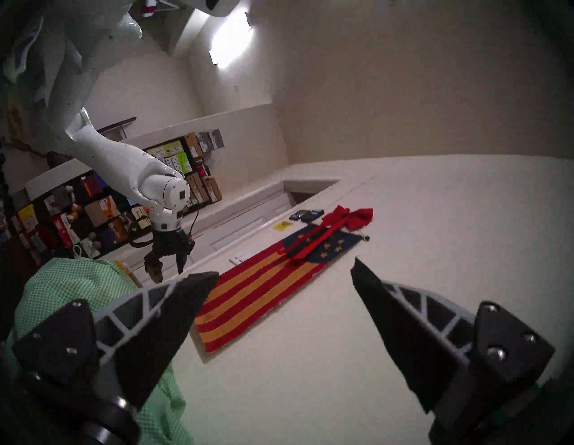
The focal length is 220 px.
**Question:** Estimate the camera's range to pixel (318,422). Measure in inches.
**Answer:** 14.3 inches.

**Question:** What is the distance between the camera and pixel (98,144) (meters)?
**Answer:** 0.440 meters.

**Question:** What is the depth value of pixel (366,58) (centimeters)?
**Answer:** 165.6 centimeters.

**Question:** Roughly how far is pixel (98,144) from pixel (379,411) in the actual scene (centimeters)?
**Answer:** 82.3 centimeters.

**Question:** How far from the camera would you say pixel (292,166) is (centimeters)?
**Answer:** 284.8 centimeters.

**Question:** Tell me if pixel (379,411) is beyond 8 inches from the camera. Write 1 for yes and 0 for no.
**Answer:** 1

